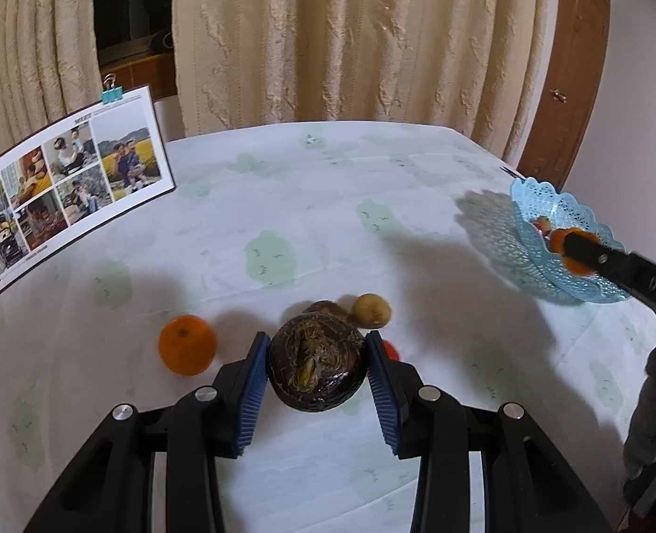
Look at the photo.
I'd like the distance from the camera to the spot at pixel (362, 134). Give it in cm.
46.7 centimetres.
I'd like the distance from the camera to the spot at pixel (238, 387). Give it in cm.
8.0 centimetres.
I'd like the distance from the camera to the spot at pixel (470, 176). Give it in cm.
41.0 centimetres.
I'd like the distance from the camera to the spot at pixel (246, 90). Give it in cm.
52.9 centimetres.
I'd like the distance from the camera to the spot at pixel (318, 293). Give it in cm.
22.6 centimetres.
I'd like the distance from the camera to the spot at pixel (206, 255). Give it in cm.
24.5 centimetres.
